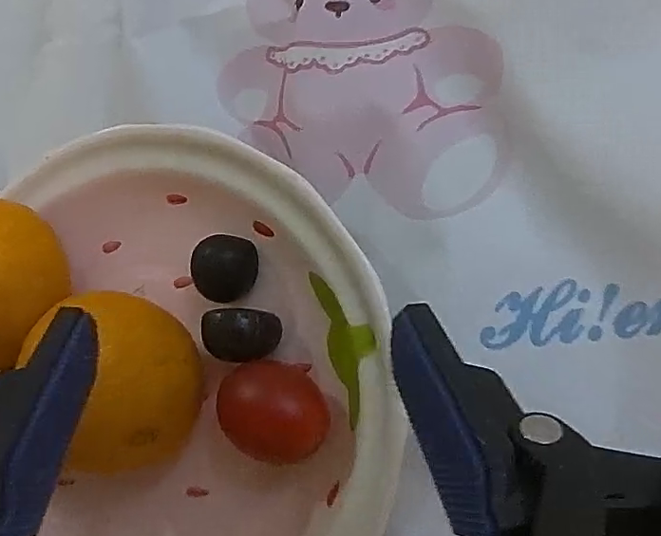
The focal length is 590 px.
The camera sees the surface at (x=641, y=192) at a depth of 0.16m.
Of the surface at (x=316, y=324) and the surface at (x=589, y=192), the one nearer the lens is the surface at (x=589, y=192).
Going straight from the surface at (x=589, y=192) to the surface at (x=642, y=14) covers 0.06m.
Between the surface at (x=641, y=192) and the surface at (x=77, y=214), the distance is 0.20m.
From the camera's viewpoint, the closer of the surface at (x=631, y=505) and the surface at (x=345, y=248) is the surface at (x=631, y=505).
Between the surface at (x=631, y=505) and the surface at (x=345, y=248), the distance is 0.11m.
